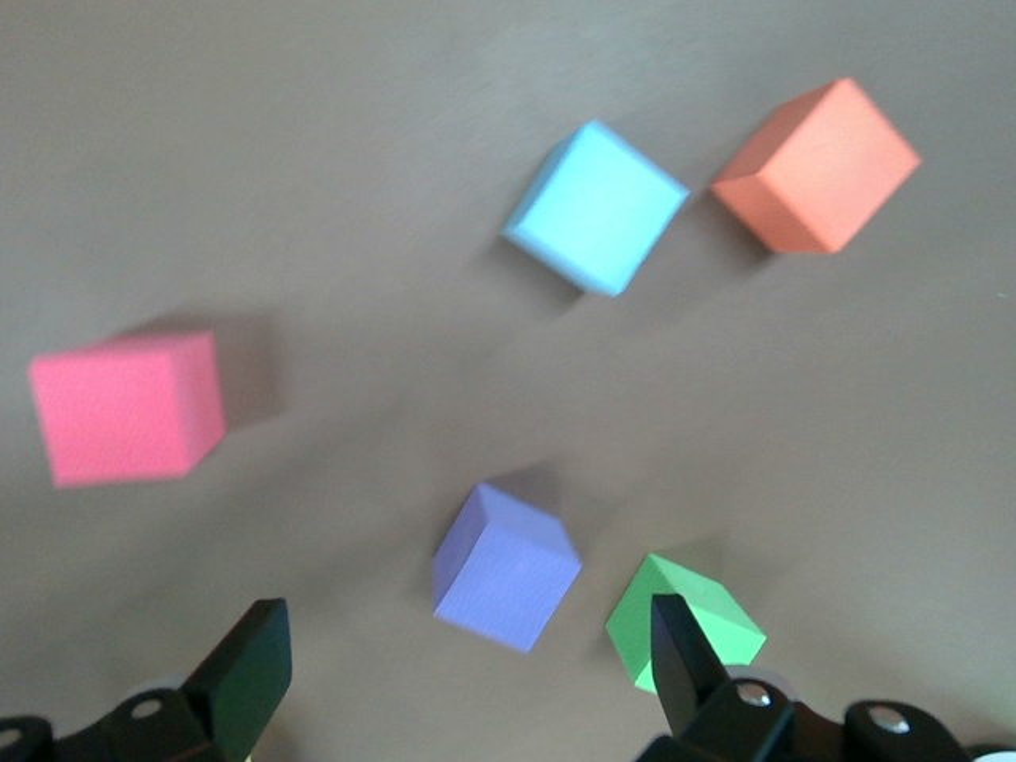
- If y coordinates were measured upward from the bottom edge of the photo, which of the loose purple block at (x=504, y=569) or the red block at (x=129, y=410) would have the larger y? Return JSON.
- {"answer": "the red block"}
- Sorting the orange cube at (x=816, y=167) and the loose purple block at (x=504, y=569) by pixel row counted from the top, largest first, which ends up first in the list: the orange cube at (x=816, y=167) or the loose purple block at (x=504, y=569)? Return JSON.
- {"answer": "the loose purple block"}
- Numbering them 1 and 2 from the right in this photo, which gets number 1, the loose purple block at (x=504, y=569) or the red block at (x=129, y=410)? Return JSON.
- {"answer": "the loose purple block"}
- Measuring how far the green cube at (x=634, y=624) is from the orange cube at (x=816, y=167), with the tape's end hooked on the orange cube at (x=816, y=167), which way does the tape run across the photo: left or right? Return JSON.
- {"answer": "left"}
- If the arm picks up objects in order from the left of the image to the right, which does it grab first, the red block at (x=129, y=410) or the light blue block at (x=597, y=205)? Return JSON.
- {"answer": "the red block"}
- In the camera's view, should the gripper head right or left to get from the orange cube at (x=816, y=167) to the green cube at (x=634, y=624)? Return JSON.
- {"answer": "left"}
